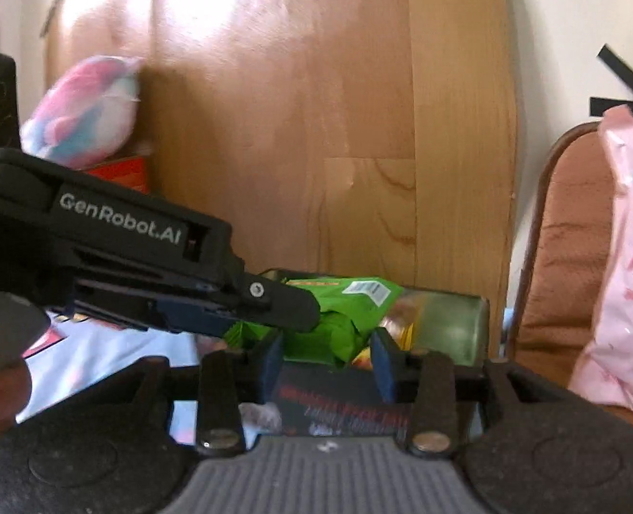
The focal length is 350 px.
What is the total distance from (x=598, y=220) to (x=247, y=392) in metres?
0.305

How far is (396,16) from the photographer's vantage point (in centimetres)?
24.6

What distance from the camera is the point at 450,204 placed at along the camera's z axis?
0.977 ft

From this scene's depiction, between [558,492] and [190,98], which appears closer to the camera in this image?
[558,492]

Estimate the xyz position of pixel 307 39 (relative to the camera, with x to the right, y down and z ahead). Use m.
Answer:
(-0.009, -0.200, 0.286)

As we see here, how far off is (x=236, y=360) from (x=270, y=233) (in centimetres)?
29.6

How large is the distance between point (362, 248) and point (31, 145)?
400 millimetres

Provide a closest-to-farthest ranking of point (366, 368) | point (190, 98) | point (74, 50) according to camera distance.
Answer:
point (366, 368), point (190, 98), point (74, 50)

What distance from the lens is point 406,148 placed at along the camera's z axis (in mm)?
290

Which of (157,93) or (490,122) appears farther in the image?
(157,93)

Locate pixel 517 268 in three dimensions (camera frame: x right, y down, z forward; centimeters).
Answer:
(18.9, 1.2, 30.0)

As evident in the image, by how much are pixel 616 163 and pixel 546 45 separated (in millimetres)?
125

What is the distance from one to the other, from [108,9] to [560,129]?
1.946ft

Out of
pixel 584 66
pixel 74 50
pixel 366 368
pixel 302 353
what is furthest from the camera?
pixel 74 50

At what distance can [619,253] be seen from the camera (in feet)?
0.627

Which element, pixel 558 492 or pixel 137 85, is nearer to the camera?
pixel 558 492

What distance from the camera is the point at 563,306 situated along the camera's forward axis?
275 millimetres

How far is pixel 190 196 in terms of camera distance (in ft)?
1.346

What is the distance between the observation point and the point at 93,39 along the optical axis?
0.396 metres

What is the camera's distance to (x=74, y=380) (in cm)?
27.9

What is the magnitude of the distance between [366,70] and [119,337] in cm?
38.0

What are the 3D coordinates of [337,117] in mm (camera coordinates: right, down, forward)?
(18, -125, 305)

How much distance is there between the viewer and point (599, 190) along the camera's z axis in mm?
229
